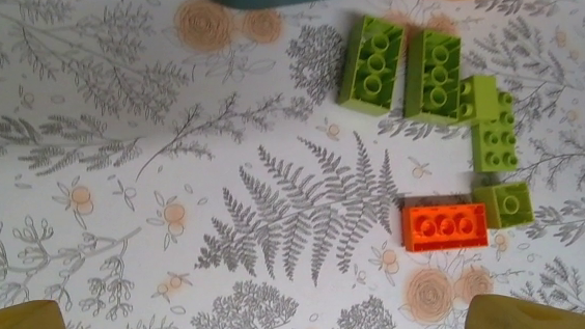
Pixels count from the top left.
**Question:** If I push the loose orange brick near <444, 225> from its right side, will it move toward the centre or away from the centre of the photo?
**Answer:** Toward the centre.

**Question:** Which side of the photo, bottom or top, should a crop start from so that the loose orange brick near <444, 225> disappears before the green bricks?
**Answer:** Bottom.

